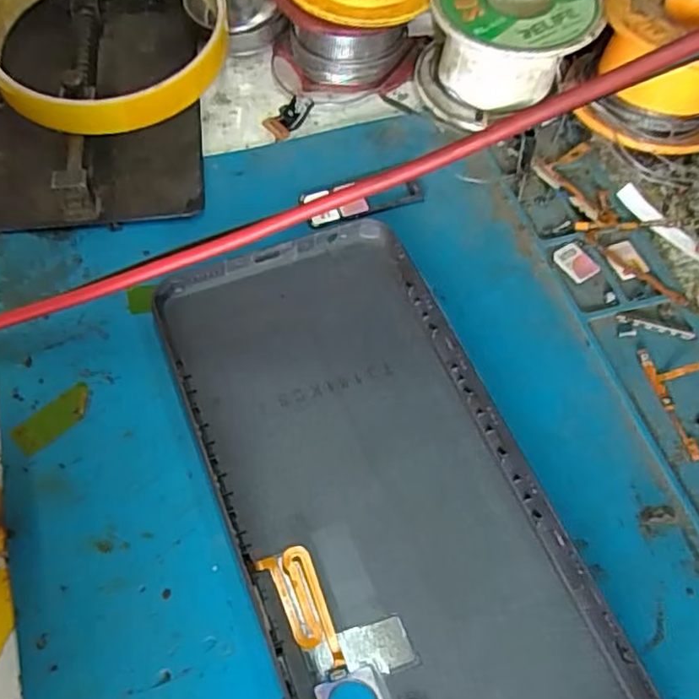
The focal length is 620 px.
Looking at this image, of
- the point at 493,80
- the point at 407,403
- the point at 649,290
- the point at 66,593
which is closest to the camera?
the point at 66,593

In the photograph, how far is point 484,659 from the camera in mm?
138

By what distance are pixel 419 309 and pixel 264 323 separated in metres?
0.045

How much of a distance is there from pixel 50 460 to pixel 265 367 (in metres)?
0.063

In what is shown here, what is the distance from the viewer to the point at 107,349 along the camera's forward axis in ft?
0.567

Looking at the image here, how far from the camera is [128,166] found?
0.207m

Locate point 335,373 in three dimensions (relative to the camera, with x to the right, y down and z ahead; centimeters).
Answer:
(-0.5, 0.7, 17.3)

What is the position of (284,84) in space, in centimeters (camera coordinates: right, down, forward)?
(-2.6, -9.5, 24.1)

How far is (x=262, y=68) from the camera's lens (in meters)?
0.244

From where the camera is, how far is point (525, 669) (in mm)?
138

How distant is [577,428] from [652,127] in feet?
0.355

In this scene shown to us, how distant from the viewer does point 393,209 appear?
0.210 m

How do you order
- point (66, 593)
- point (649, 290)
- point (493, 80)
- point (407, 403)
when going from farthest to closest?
point (493, 80)
point (649, 290)
point (407, 403)
point (66, 593)

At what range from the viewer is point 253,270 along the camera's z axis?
190 mm

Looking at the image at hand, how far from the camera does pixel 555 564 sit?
15.0cm

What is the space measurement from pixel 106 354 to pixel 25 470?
0.040 m

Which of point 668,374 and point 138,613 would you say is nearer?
point 138,613

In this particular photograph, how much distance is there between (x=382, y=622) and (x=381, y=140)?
0.521 ft

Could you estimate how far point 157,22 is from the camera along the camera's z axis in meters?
0.253

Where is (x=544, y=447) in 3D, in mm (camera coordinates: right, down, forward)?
(49, 26, 167)

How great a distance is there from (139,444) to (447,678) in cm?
9.5

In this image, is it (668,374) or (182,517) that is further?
(668,374)

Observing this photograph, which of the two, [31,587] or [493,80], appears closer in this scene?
[31,587]
